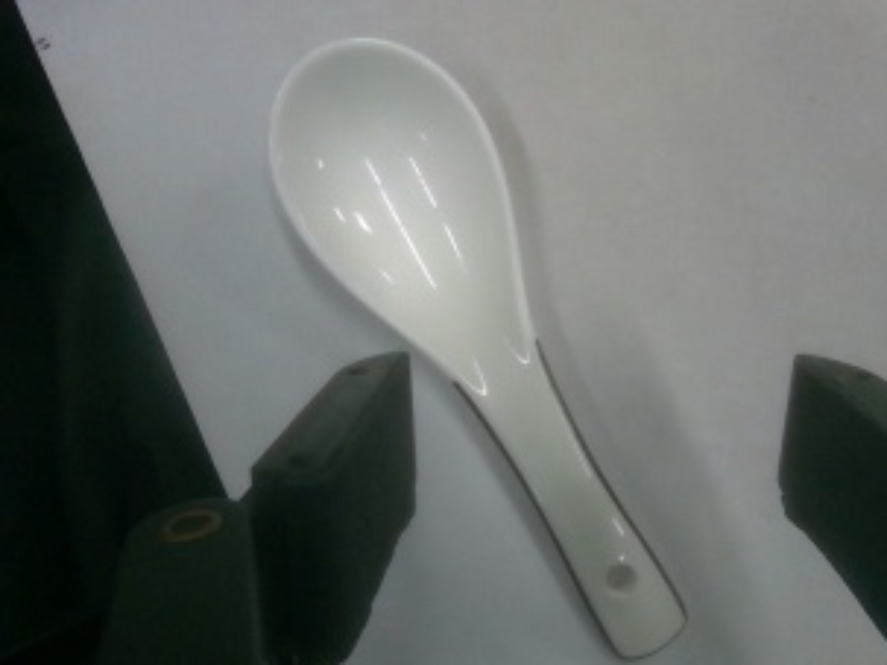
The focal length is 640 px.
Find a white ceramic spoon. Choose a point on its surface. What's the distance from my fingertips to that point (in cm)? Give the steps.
Where the fingertips would meet: pixel (590, 400), depth ≈ 11.2 cm
White ceramic spoon: pixel (384, 156), depth ≈ 12.4 cm
Ahead = object depth − fingertip depth = 12.4 − 11.2 = 1.2 cm
Right of the fingertips ≈ -3.9 cm
Down from the fingertips ≈ -4.7 cm
Straight-line distance = √(ahead² + right² + down²) = √(1.2² + (-3.9)² + (-4.7)²) = 6.2 cm
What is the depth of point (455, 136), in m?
0.125
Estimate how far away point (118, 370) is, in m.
0.166
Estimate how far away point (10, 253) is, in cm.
16.3
